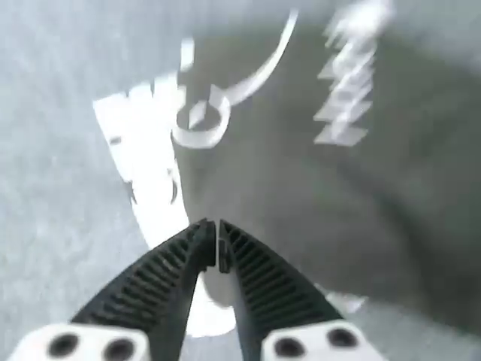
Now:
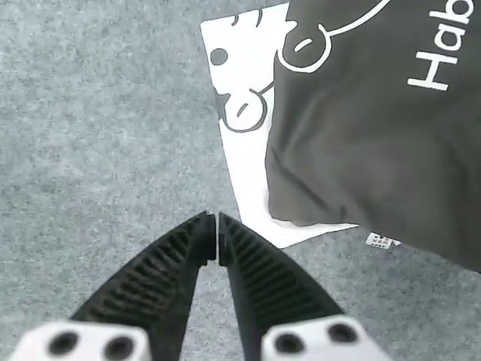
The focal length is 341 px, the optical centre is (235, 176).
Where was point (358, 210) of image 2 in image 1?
hidden
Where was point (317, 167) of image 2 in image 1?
hidden
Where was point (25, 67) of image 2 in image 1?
out of view
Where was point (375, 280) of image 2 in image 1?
hidden
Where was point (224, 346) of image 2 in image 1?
out of view
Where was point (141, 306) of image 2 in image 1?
on the gripper
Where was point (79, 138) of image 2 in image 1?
out of view
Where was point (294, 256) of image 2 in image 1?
hidden
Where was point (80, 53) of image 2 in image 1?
out of view
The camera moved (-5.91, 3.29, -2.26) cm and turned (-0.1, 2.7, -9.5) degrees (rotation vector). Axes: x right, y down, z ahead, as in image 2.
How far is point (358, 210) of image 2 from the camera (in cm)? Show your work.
In image 1: hidden, so can't triangulate
Depth ≈ 19.4 cm
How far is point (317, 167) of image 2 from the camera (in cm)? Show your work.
In image 1: hidden, so can't triangulate
Depth ≈ 19.6 cm
